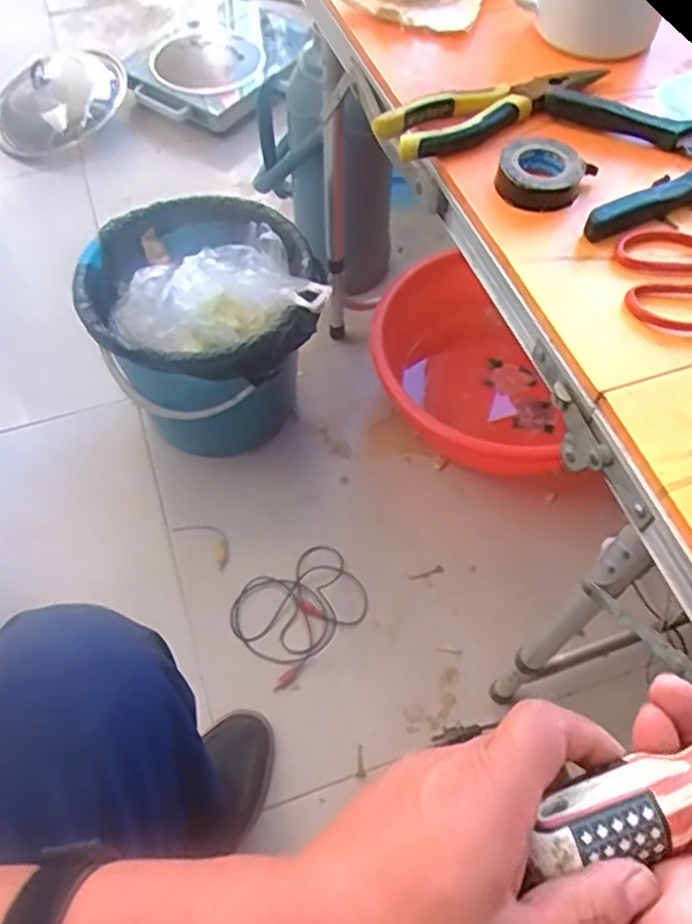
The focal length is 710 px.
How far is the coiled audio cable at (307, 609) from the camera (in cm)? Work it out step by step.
Opposite edges: (240, 642), (343, 557)
True span across the line of sight ≈ 16.6 cm
Span in pixels = sqrt((343 - 240)^2 + (642 - 557)^2) = 134 px
Distance = focal length * true span / span in pixels = 710 * 16.6 / 134 = 88.0 cm
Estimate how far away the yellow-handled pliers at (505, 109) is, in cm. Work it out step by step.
Opposite edges: (373, 131), (606, 73)
True span across the line of sight ≈ 16.9 cm
Span in pixels = sqrt((606 - 373)^2 + (131 - 73)^2) = 240 px
Distance = focal length * true span / span in pixels = 710 * 16.9 / 240 = 50.0 cm
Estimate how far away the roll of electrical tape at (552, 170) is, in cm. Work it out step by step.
Opposite edges: (495, 173), (597, 173)
True span across the line of sight ≈ 6.6 cm
Span in pixels = 597 - 495 = 102 px
Distance = focal length * true span / span in pixels = 710 * 6.6 / 102 = 45.9 cm
